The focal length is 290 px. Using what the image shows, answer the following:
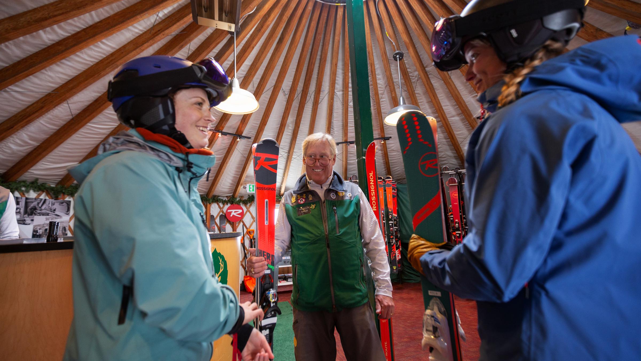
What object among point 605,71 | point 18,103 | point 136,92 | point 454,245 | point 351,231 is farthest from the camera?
point 18,103

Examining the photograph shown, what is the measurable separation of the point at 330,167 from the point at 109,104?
411 centimetres

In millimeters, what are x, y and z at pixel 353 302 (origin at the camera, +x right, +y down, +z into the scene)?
(172, 637, 1529)

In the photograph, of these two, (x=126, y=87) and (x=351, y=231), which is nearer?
(x=126, y=87)

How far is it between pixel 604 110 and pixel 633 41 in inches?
6.2

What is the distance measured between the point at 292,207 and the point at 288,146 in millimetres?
5195

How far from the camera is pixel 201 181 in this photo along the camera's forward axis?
717 centimetres

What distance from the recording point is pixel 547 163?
559mm

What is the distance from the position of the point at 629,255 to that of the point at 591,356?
21cm

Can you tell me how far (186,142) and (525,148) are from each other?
944 mm

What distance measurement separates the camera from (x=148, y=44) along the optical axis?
3.52 m

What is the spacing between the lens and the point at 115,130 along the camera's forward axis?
499 cm

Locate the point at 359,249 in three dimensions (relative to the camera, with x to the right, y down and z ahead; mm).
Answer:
(221, 388, 1650)

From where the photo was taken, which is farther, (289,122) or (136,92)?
(289,122)

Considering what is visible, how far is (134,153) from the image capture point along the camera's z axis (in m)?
0.76

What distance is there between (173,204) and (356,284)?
1.13 meters

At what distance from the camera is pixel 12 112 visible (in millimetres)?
3908

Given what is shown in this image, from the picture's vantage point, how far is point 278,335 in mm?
3377

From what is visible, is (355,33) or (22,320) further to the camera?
(355,33)

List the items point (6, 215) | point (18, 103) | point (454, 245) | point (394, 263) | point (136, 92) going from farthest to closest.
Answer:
point (394, 263)
point (18, 103)
point (6, 215)
point (454, 245)
point (136, 92)

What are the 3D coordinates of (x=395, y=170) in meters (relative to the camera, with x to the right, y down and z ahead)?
(2.01, -0.27, 7.77)

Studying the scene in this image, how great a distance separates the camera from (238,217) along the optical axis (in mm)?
7480

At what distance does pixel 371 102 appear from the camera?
249 inches
